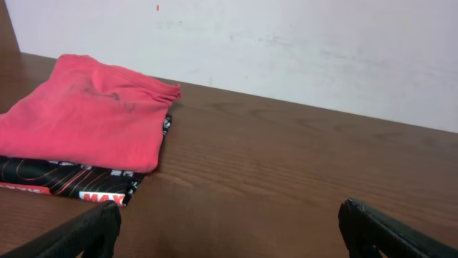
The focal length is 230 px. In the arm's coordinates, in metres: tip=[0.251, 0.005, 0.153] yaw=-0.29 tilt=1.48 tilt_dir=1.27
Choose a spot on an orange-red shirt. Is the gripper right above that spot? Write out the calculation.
Orange-red shirt: pixel (86, 115)
Spot straight below the gripper: below the image
Offset right in the image ≈ -0.175 m
Offset up in the image ≈ 0.205 m
Image right, in the arm's axes = (cos(yaw), sin(yaw)) = (cos(-0.29), sin(-0.29)) = (0.958, -0.286)
Image up, in the arm's axes = (-sin(yaw), cos(yaw)) = (0.286, 0.958)
Move = offset right * image right + offset up * image up = -0.175 * (0.958, -0.286) + 0.205 * (0.286, 0.958) = (-0.109, 0.246) m
New position = tip + move = (0.251, 0.005) + (-0.109, 0.246) = (0.142, 0.251) m
Length of the move = sqrt((-0.109)^2 + 0.246^2) = 0.269 m
Lined up (within 0.02 m)? 0.269 >= 0.02, so no
